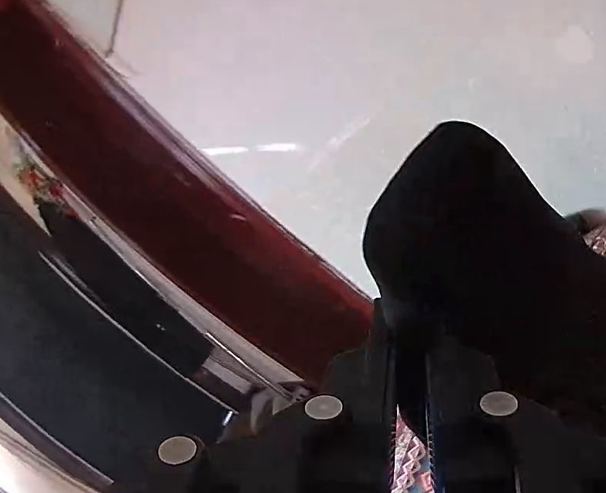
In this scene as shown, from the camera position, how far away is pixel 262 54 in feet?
2.356

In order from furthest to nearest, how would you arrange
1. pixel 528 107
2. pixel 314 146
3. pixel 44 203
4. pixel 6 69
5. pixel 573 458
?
pixel 44 203, pixel 6 69, pixel 314 146, pixel 528 107, pixel 573 458

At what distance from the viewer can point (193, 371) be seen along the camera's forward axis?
247.2 centimetres

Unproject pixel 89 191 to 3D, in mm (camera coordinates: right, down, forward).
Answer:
(-843, -185, 1731)

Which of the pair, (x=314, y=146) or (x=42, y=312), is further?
(x=42, y=312)

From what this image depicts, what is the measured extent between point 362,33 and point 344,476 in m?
0.613

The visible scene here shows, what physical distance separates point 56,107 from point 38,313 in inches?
49.32

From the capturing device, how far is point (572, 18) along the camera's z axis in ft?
1.370

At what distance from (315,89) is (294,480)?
704 millimetres

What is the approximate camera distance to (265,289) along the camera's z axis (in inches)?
76.36

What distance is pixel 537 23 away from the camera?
44.7 cm

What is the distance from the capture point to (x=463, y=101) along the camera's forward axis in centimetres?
58.7

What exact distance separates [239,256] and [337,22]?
1.381 m

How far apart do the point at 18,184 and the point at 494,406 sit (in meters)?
2.718

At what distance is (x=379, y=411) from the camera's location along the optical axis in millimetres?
88

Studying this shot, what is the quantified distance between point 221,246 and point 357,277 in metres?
0.921

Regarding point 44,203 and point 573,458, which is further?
point 44,203

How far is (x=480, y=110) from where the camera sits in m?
0.583

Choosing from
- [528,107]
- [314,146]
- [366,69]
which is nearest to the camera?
[528,107]

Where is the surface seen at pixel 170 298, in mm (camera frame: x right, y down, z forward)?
(-565, 223, 1973)

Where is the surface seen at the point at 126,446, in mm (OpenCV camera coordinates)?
(-1020, 1101, 2373)

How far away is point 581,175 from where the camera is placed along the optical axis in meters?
0.565

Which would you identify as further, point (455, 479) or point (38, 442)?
point (38, 442)
